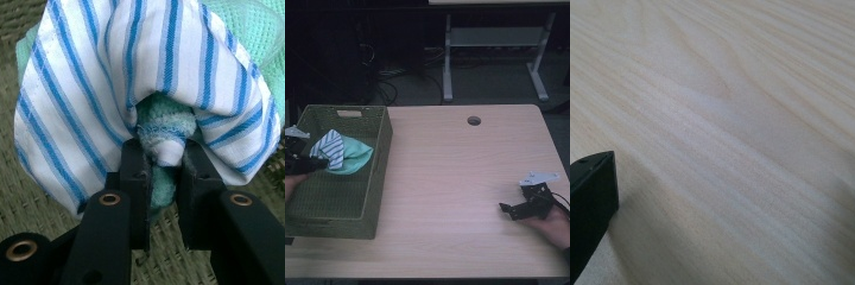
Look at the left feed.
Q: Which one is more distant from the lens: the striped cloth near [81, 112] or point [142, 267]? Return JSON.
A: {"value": "point [142, 267]"}
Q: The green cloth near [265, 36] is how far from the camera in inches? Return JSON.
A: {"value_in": 3.6}
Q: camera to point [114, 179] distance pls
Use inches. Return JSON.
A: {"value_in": 3.4}
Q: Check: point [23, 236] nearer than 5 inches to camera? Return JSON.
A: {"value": true}
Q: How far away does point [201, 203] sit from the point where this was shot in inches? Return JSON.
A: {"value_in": 3.1}
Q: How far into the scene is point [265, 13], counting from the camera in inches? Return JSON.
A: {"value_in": 3.6}
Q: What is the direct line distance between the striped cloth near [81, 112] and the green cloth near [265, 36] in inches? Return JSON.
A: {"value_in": 2.8}
